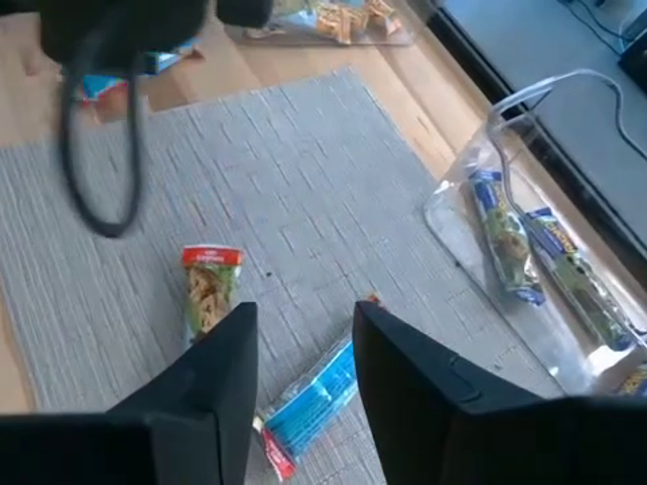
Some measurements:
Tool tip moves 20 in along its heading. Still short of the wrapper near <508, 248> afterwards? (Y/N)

N

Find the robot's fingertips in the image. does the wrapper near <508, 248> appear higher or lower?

In the image, the wrapper near <508, 248> appears higher than the robot's fingertips.

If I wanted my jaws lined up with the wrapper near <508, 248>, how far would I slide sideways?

Lining my fingers up with the wrapper near <508, 248> takes a sideways move of 19.5 cm to the right.

